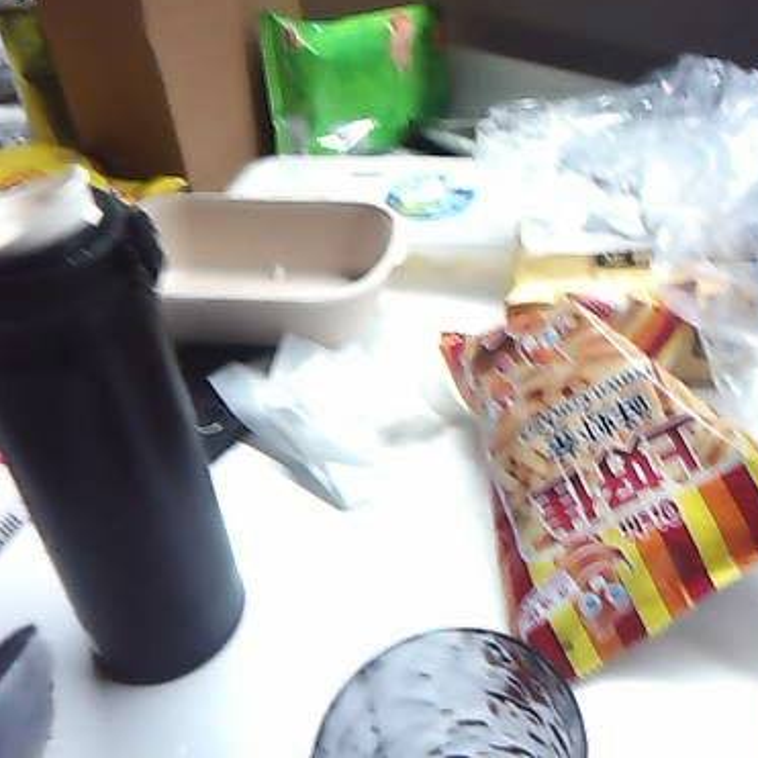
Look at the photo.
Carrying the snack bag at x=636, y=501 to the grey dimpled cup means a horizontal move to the left in the frame.
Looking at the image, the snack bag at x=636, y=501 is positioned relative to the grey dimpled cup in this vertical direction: up.
